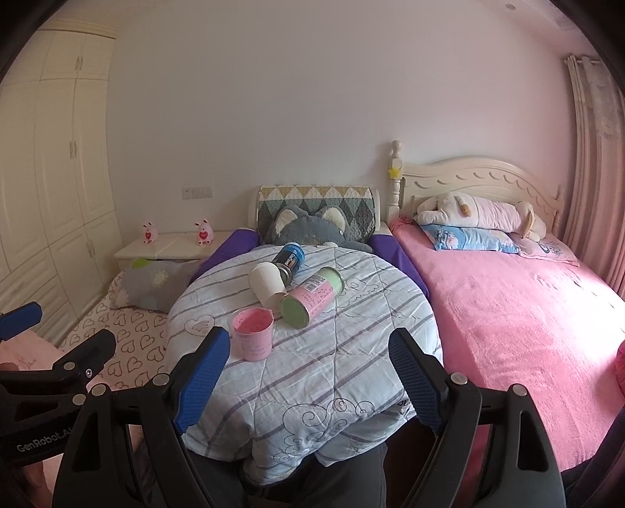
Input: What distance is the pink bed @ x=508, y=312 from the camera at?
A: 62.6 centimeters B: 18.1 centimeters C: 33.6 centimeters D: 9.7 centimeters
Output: A
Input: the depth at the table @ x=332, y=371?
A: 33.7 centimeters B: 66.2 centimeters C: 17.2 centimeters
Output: A
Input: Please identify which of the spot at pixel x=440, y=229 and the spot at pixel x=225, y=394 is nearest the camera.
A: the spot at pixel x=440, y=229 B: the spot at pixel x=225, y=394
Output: B
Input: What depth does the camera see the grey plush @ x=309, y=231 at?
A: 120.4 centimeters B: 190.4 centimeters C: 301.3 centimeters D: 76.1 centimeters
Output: A
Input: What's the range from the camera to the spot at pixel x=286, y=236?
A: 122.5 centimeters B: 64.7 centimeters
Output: A
